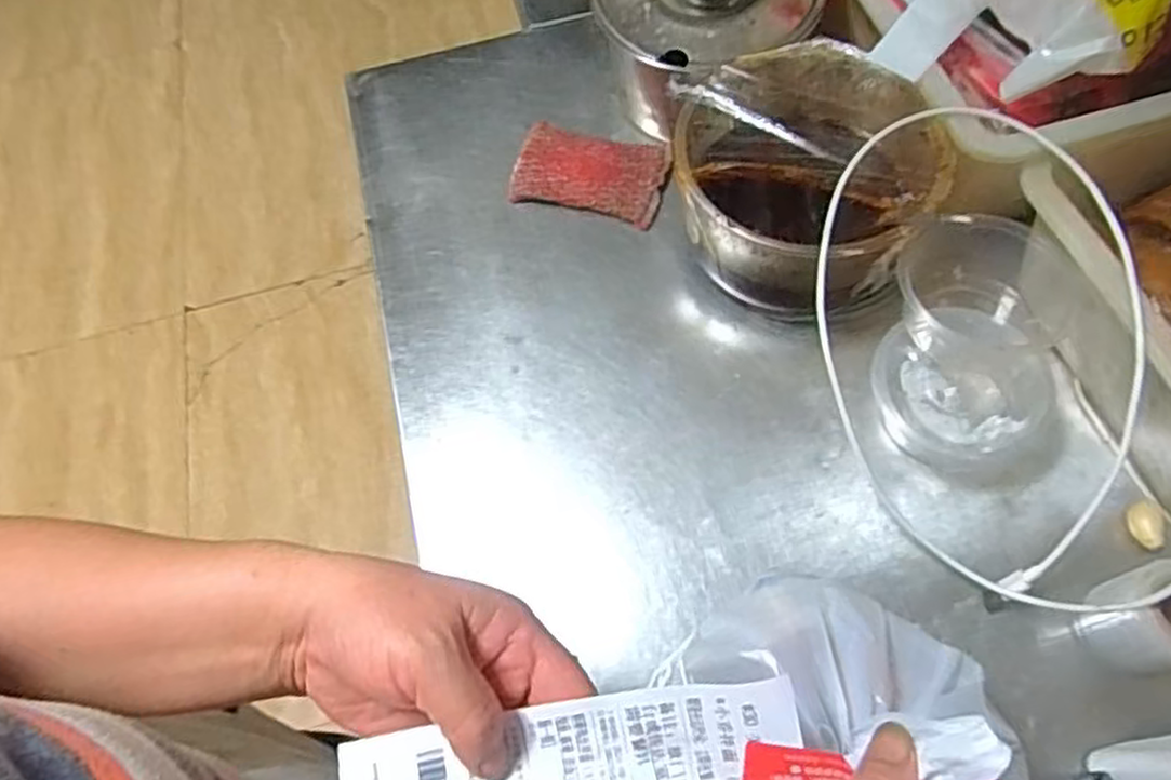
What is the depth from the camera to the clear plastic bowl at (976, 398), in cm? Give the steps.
Edge pixels: (872, 388), (1056, 388)
Physical size across the view ≈ 11.7 cm
Size in pixels = 1056 − 872 = 184 px
Focal length ≈ 820 px
Depth = focal length × physical size ÷ size in pixels = 820 × 11.7 ÷ 184 = 52.1 cm
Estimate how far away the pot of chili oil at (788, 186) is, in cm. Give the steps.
Edge pixels: (672, 163), (957, 163)
Physical size across the view ≈ 19.6 cm
Size in pixels = 957 − 672 = 285 px
Depth = focal length × physical size ÷ size in pixels = 820 × 19.6 ÷ 285 = 56.4 cm
